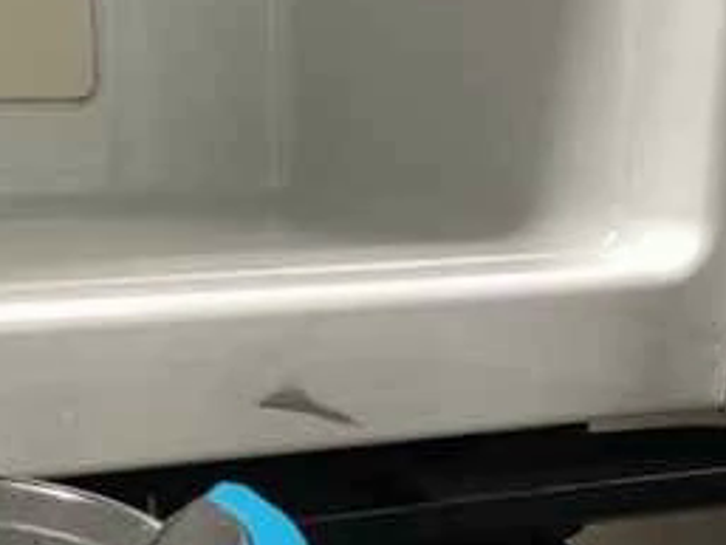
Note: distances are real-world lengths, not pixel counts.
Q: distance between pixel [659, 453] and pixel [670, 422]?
0.008 meters
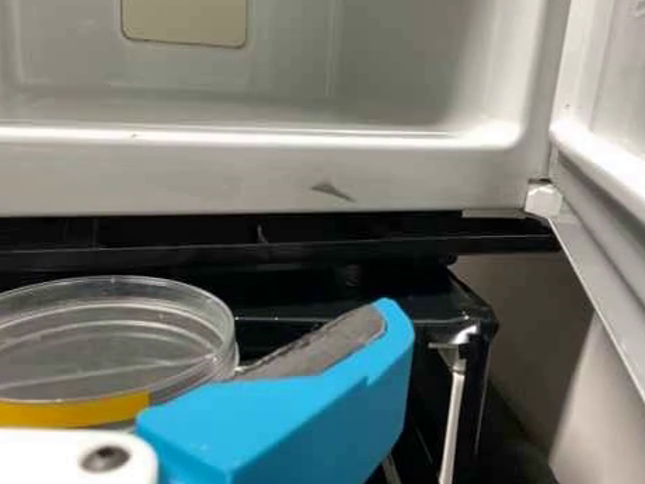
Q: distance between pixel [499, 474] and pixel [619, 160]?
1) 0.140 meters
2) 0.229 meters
2) 0.229 meters
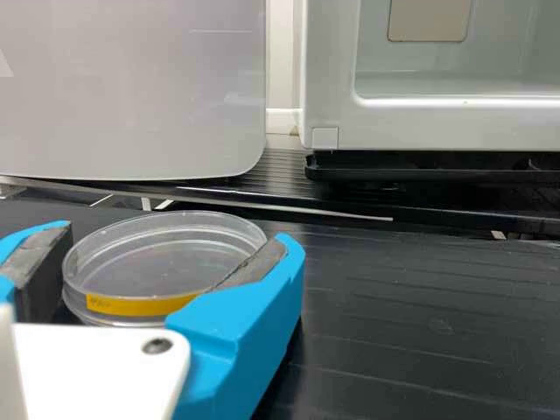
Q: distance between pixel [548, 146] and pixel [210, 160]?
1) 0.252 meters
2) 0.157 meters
1) 0.252 meters
